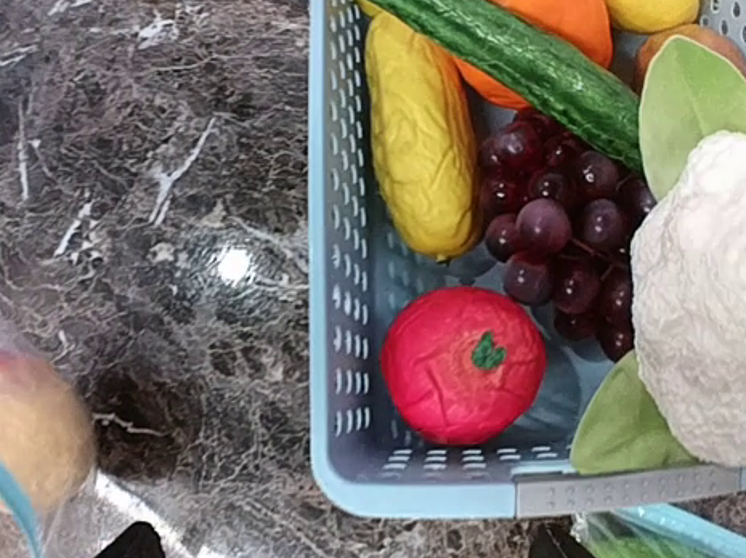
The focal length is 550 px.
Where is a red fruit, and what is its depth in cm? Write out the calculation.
Pixel: (464, 350)
Opposite edges: (397, 407), (528, 319)
Span in the image = sqrt((528 - 397)**2 + (407 - 319)**2) = 158 px
Real span ~ 5.6 cm
Distance from the camera = focal length * real span / span in the image = 550 * 5.6 / 158 = 19.5 cm
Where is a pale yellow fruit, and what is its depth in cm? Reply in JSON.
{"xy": [12, 404], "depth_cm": 19.4}
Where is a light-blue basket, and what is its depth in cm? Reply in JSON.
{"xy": [504, 489], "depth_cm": 15.7}
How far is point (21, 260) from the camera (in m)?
0.314
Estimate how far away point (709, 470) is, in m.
0.144
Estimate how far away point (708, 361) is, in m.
0.128
